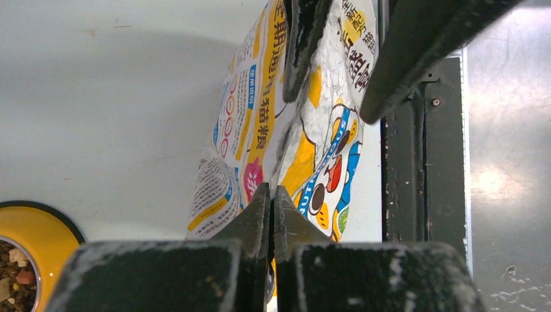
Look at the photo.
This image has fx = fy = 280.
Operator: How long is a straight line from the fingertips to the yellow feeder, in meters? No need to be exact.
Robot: 0.40
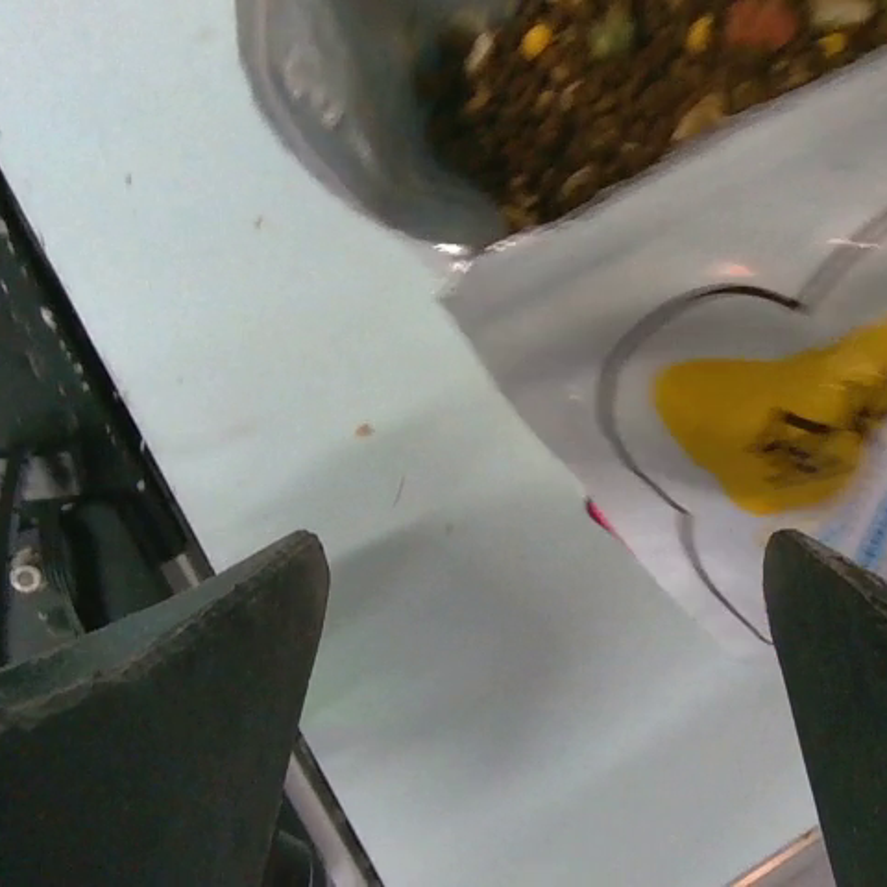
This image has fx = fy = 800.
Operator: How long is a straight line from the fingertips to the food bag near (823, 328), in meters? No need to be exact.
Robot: 0.06
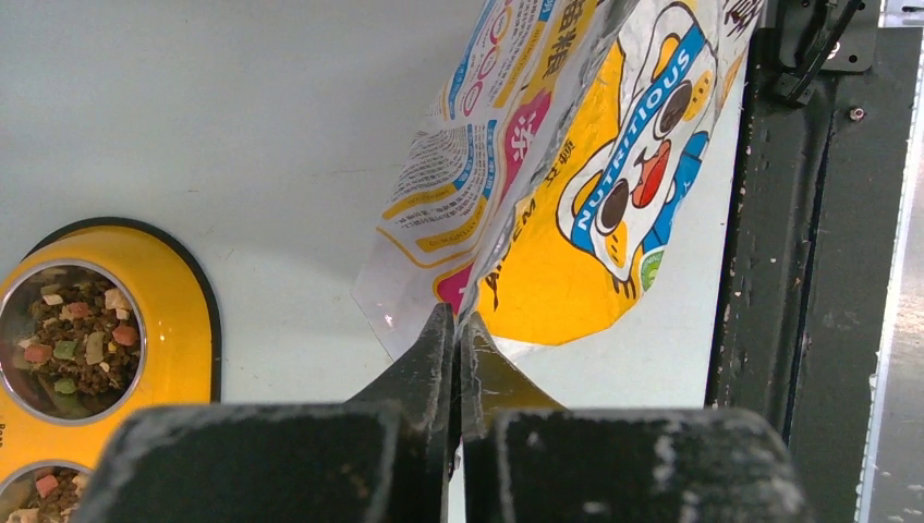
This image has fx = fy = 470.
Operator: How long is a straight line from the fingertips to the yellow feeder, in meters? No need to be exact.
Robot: 0.39
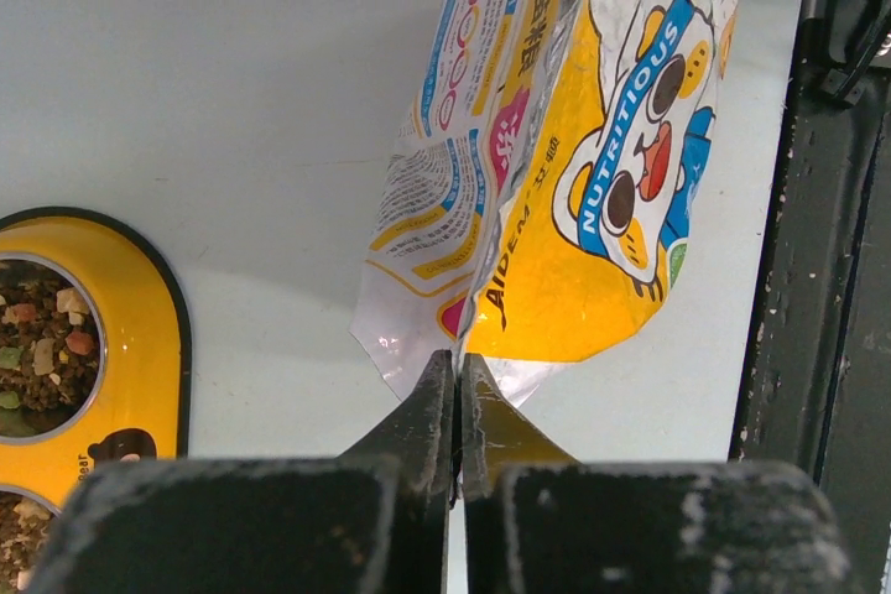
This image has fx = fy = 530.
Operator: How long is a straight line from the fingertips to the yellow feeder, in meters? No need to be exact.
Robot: 0.41
